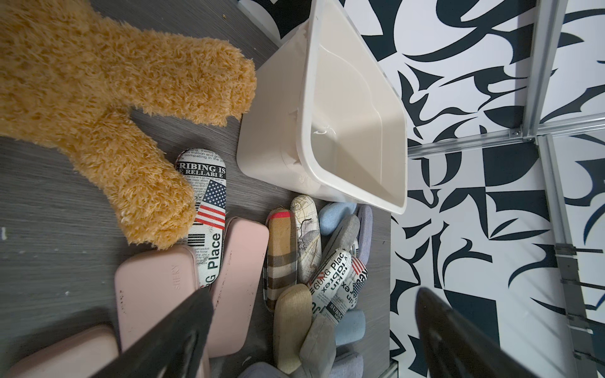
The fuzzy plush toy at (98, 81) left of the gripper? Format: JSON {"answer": true}
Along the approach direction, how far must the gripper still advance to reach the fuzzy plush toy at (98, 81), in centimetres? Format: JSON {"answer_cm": 12.0}
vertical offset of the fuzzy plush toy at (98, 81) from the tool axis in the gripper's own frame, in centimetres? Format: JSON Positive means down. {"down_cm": -7.9}
